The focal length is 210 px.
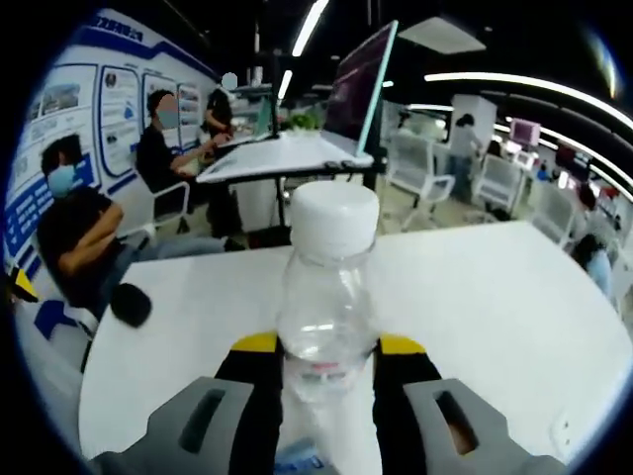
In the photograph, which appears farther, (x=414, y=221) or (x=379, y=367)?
(x=414, y=221)

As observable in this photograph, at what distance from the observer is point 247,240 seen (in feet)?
5.33

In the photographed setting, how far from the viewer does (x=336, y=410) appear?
0.14 metres

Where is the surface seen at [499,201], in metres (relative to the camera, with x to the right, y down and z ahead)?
(2.023, -0.461, 1.794)

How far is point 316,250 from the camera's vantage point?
0.228ft

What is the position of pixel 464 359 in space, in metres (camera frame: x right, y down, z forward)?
(0.158, 0.136, 0.173)

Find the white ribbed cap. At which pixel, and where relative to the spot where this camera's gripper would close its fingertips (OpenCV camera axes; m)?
[336,218], offset (-0.008, -0.062, -0.064)

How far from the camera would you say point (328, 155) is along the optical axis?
310mm

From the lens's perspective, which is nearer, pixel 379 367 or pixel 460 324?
pixel 379 367

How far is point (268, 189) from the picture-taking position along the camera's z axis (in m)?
1.57

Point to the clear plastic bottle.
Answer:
[326, 308]

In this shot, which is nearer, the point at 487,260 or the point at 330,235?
the point at 330,235

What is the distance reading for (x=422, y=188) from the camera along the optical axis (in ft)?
5.28

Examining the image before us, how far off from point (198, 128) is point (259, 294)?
395.7 centimetres

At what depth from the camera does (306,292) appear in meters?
0.08

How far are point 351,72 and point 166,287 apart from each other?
1.737ft

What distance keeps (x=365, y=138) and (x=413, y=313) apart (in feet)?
0.80

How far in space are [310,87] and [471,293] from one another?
4.90 metres

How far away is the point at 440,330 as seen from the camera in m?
0.21
